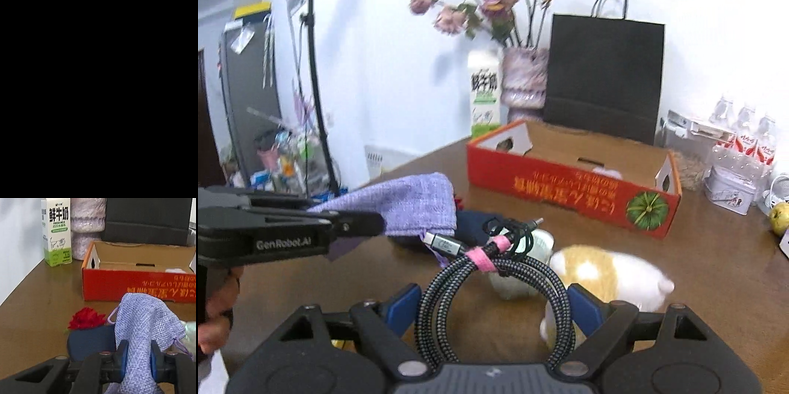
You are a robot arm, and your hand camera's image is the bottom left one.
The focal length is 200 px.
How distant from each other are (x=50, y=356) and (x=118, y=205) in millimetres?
463

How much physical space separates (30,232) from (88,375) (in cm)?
75.2

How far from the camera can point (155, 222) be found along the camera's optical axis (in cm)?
55.5

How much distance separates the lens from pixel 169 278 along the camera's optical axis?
1.230ft

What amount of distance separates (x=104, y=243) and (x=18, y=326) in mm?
350

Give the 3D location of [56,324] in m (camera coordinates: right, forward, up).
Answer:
(-0.074, 0.348, -0.050)

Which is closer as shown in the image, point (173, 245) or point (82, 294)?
point (82, 294)

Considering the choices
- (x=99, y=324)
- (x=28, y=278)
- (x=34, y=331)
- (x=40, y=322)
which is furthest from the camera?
(x=28, y=278)

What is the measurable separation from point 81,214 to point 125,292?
0.298 meters

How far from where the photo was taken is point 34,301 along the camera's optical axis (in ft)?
1.368

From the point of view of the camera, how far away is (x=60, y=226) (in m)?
0.551

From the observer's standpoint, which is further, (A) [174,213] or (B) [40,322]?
(A) [174,213]

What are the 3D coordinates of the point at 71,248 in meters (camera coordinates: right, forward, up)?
(-0.086, 0.602, 0.143)

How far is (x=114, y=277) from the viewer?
1.248 ft

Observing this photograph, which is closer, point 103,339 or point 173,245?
point 103,339

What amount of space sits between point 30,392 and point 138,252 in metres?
0.560

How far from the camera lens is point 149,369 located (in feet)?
0.357

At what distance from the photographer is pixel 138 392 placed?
10.1 cm

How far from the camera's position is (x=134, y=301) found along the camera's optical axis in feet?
0.613

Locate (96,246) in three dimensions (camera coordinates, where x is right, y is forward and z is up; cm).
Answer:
(-0.8, 58.1, 14.4)

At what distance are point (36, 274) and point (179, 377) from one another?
1.717 feet

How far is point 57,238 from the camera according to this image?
0.564 m

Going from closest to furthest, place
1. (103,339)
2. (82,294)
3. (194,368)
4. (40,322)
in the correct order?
(194,368), (103,339), (40,322), (82,294)
